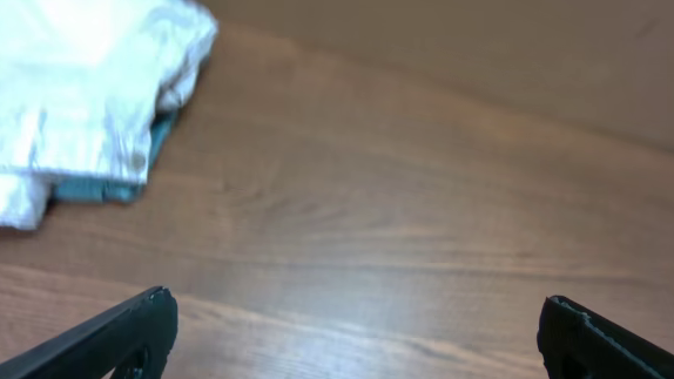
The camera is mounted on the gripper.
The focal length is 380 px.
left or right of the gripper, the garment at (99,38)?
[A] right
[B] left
B
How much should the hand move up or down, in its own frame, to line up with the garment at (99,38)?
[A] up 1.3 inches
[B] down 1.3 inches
A
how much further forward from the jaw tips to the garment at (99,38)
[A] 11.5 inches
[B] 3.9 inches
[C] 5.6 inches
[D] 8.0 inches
A
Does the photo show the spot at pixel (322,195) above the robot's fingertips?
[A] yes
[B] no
A
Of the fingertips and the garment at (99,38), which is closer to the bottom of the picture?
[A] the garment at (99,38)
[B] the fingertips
B
